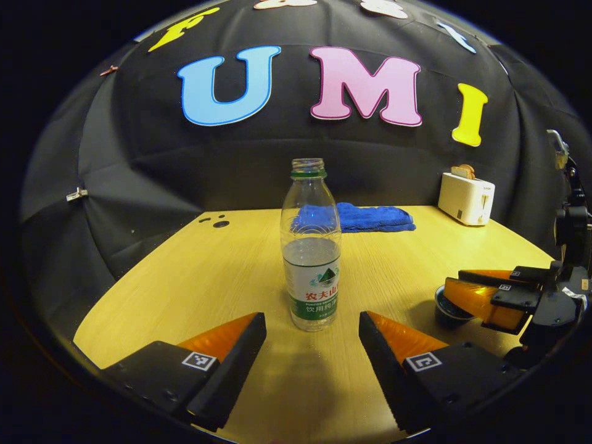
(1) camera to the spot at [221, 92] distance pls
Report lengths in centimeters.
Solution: Roughly 43.2 cm from the viewpoint.
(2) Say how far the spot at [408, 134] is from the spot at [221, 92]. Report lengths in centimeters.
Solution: Somewhere around 59.8 cm.
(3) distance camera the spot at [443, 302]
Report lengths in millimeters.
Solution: I'd estimate 177 mm.
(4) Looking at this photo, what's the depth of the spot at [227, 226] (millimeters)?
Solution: Roughly 574 mm.
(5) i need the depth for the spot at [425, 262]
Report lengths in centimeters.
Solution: 33.3 cm, roughly.
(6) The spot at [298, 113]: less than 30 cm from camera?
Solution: No
